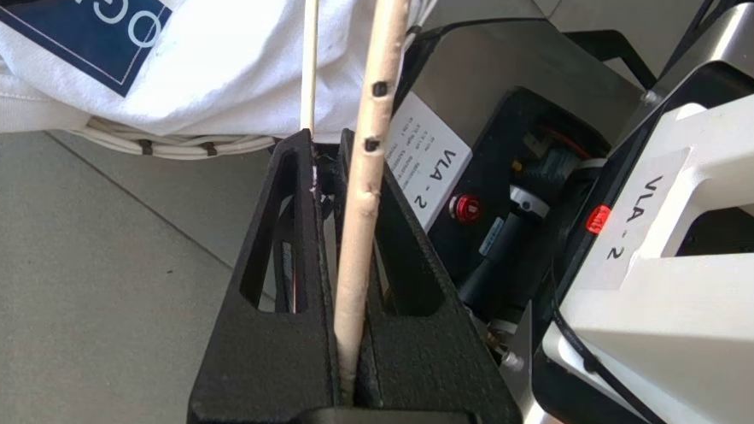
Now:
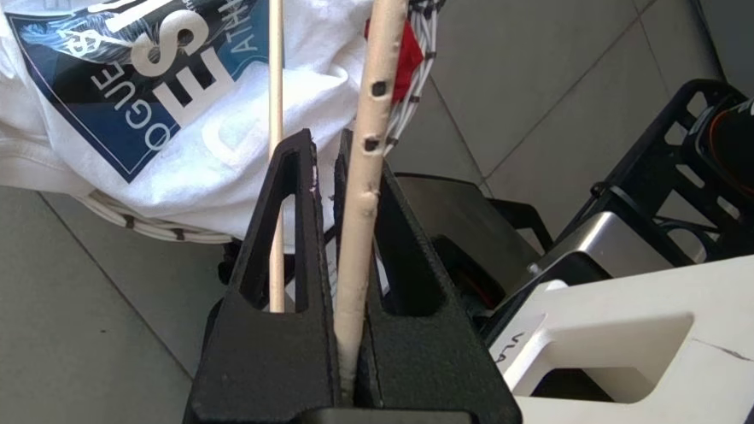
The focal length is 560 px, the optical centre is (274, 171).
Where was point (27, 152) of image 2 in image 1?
out of view
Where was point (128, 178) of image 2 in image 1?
[121, 90]
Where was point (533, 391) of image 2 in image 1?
[680, 246]
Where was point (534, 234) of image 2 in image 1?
[624, 64]
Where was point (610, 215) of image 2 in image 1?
[748, 7]
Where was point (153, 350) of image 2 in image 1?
[226, 280]
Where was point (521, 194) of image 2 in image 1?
[593, 26]
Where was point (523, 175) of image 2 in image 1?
[592, 4]
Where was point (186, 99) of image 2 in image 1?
out of view
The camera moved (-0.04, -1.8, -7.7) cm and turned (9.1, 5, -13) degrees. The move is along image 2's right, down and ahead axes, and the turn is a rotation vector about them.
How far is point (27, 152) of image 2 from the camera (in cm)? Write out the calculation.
Match in image 1: out of view, so can't triangulate
Estimated depth ~ 30.4 cm
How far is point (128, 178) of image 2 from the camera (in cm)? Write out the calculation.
Match in image 1: (121, 90)
Lens distortion: small
With the camera's turn undone = (121, 90) rotated by (-9.1, -5, 13) degrees = (83, 140)
Disparity in x = 83 - 128 = -45 px
Pixels from centre = 83 - 274 = -191 px
Depth = (focal length * move right - pixels from centre * move ahead) / disparity = (560 * (-0.04) - (-191) * (-7.7)) / (-45) = (-22.4 - 1470.7) / (-45) = -1493.1 / (-45) = 33.2 cm
